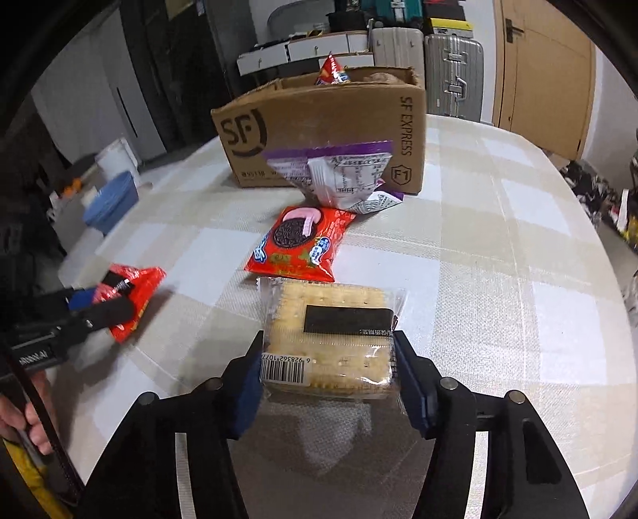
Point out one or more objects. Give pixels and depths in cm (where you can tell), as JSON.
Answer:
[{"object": "open cardboard box", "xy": [319, 132], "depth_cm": 19.3}, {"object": "clear cracker pack", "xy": [331, 335]}, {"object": "red cookie packet", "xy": [299, 246], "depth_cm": 16.0}]

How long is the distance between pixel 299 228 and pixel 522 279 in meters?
0.18

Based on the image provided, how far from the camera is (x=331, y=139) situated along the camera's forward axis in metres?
0.20

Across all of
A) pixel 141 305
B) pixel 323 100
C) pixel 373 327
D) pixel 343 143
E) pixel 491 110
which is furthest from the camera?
pixel 491 110

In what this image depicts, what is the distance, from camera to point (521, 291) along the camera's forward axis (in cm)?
14.8

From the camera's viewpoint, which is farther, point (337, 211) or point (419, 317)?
point (337, 211)

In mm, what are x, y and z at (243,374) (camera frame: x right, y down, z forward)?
(-31, 35, 80)

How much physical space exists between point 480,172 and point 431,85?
144.0 centimetres

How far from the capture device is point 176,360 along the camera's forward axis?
0.15 metres

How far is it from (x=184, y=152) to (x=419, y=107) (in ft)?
9.61

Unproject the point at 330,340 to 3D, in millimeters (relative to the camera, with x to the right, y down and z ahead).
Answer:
(0, 28, 106)

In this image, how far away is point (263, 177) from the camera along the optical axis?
0.844 ft

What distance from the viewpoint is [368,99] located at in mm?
156

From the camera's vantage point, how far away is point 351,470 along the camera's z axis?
0.329 feet

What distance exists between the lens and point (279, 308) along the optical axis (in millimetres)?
118

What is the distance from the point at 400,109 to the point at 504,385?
21.1cm

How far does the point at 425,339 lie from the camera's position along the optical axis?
14.1 centimetres

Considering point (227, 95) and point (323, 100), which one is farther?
point (227, 95)
